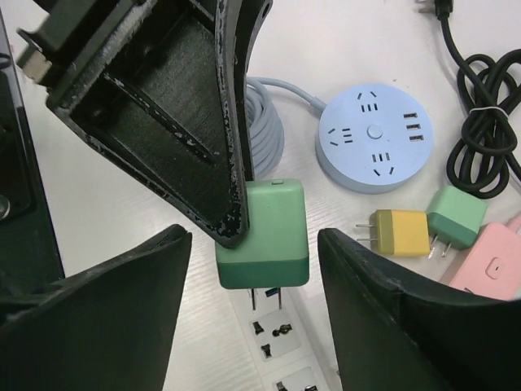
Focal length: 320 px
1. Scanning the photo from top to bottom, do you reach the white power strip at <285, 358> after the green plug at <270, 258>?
Yes
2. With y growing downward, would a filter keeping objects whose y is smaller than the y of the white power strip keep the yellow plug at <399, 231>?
Yes
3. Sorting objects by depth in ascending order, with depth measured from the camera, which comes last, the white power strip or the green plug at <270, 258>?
The white power strip
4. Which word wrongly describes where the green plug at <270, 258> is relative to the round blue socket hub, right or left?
Right
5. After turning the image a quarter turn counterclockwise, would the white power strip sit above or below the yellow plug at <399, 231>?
Below
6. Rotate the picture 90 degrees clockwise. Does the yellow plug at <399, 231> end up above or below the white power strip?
Below
